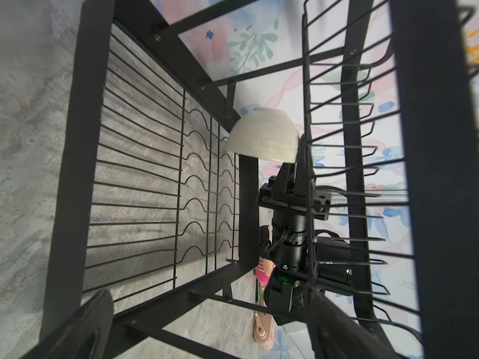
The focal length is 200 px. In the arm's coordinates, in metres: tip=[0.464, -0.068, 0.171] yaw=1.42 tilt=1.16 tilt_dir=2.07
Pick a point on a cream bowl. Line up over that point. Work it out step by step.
Cream bowl: at (264, 135)
Spot straight below the gripper: (50, 258)
Offset right in the picture ≈ 0.181 m
Offset up in the picture ≈ 0.130 m
Picture right, in the arm's axes = (cos(yaw), sin(yaw)) = (cos(1.42), sin(1.42)) = (0.150, 0.989)
Picture up, in the arm's axes = (-sin(yaw), cos(yaw)) = (-0.989, 0.150)
Move = offset right · picture right + offset up · picture up = 0.181 · (0.150, 0.989) + 0.130 · (-0.989, 0.150) = (-0.101, 0.199) m
Target = tip + move = (0.464, -0.068) + (-0.101, 0.199) = (0.363, 0.131) m
Distance to move = √((-0.101)² + 0.199²) = 0.223 m
Lined up already (within 0.02 m)? 0.223 ≥ 0.02, so no
